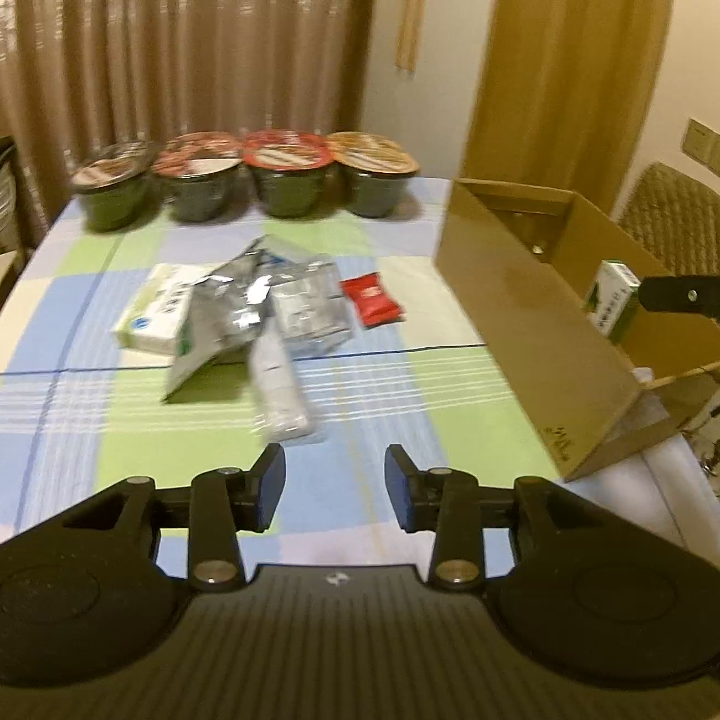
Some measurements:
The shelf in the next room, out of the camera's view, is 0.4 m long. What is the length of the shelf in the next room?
The shelf in the next room is 0.4 m long.
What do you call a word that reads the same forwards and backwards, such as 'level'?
It is called a palindrome.
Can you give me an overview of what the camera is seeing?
A dark gripper with two fingers faces a table covered with a plaid cloth in blue, green and white. Four lidded tubs stand in a row at the back, with silvery packaging, a small carton and a red packet in front of them, and an open cardboard box on the right. Behind the table are a brownish curtain and a pale wall.
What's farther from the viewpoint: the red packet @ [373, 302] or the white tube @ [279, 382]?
the red packet
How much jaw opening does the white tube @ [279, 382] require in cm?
4.0 cm
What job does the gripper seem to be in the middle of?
It looks like small packaged items are being sorted or packed between the table and the cardboard box, though one photo can't confirm it.
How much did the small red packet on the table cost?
The photo doesn't show a price for the red packet, so I can't tell.
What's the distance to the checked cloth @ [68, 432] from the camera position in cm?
30.9 cm
